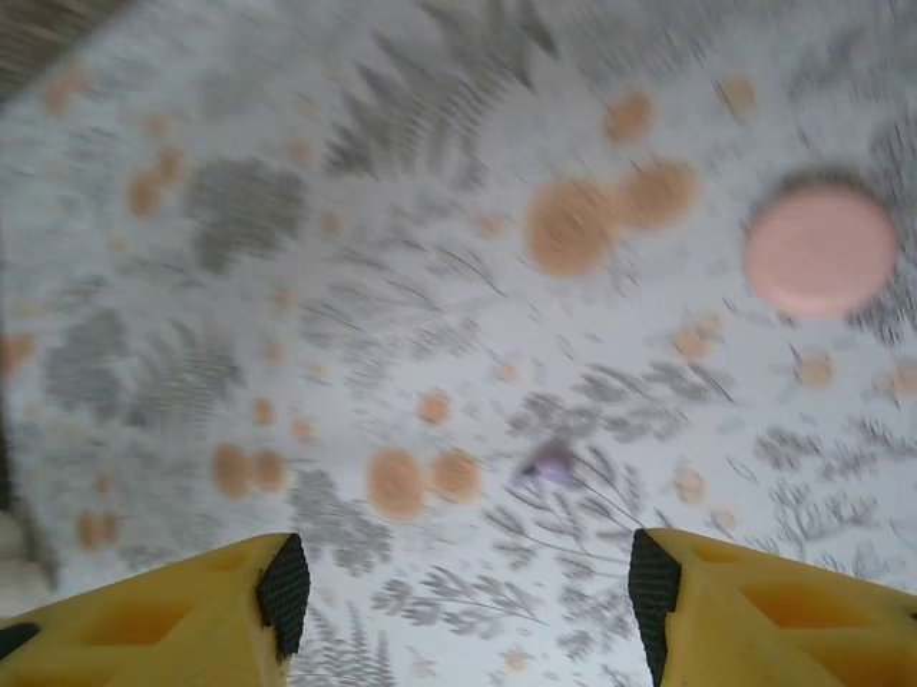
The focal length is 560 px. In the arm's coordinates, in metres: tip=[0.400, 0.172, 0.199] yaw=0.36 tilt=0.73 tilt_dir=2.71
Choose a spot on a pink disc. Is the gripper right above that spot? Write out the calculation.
Pink disc: at (823, 246)
Spot straight below the gripper: (680, 440)
Error right in the picture ≈ 0.057 m
Error up in the picture ≈ 0.074 m
Picture right, in the arm's axes = (cos(yaw), sin(yaw)) = (cos(0.36), sin(0.36)) = (0.936, 0.352)
Picture up, in the arm's axes = (-sin(yaw), cos(yaw)) = (-0.352, 0.936)
Move = error right × picture right + error up × picture up = 0.057 × (0.936, 0.352) + 0.074 × (-0.352, 0.936) = (0.027, 0.089) m
Goal = tip + move = (0.400, 0.172) + (0.027, 0.089) = (0.427, 0.261) m
Distance to move = √(0.027² + 0.089²) = 0.093 m
Lined up (within 0.02 m)? 0.093 ≥ 0.02, so no
